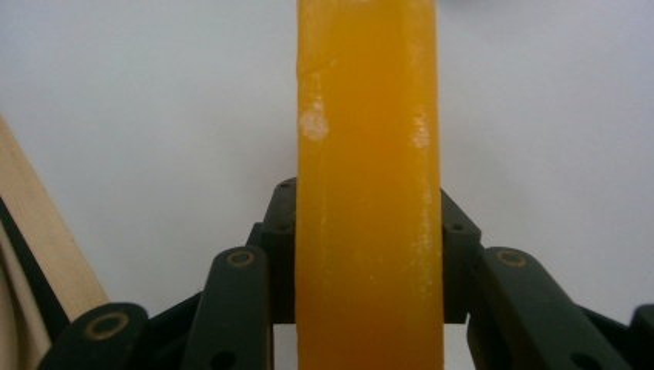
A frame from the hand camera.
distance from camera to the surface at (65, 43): 19 cm
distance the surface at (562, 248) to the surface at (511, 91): 9 cm
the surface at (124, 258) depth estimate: 17 cm
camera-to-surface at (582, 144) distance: 18 cm
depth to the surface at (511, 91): 19 cm
